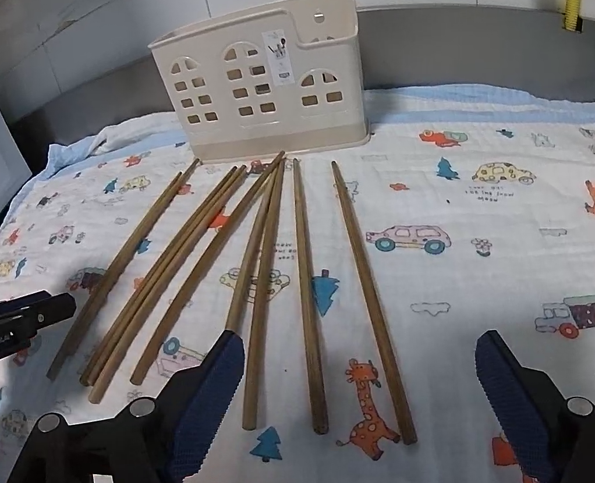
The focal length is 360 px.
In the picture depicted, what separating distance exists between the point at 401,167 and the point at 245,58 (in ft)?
0.55

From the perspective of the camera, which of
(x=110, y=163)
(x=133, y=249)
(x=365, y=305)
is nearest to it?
(x=365, y=305)

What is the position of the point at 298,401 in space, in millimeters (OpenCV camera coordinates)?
(-2, 81, 170)

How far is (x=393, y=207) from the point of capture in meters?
0.26

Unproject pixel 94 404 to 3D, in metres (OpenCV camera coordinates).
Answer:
(-0.140, 0.105, 0.193)

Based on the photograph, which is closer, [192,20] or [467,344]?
[467,344]

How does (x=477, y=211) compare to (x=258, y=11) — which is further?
(x=258, y=11)

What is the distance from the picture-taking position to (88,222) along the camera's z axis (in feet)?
1.17

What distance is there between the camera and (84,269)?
0.974ft

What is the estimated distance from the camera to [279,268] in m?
0.24

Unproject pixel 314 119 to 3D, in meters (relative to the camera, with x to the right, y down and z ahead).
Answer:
(0.013, -0.112, 0.318)

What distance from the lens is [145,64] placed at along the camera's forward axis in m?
0.42

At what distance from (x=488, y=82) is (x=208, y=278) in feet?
1.25

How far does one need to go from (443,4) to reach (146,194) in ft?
1.29

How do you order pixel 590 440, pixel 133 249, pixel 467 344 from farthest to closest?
1. pixel 133 249
2. pixel 467 344
3. pixel 590 440

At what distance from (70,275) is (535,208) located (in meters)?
0.41

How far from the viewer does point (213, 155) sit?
36.9cm

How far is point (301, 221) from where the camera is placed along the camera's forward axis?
258 millimetres

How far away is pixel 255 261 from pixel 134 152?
0.32 m

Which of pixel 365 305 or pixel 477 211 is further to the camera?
pixel 477 211

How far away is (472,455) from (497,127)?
0.31m

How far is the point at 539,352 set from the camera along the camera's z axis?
0.15 metres

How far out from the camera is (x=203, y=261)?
0.836 feet
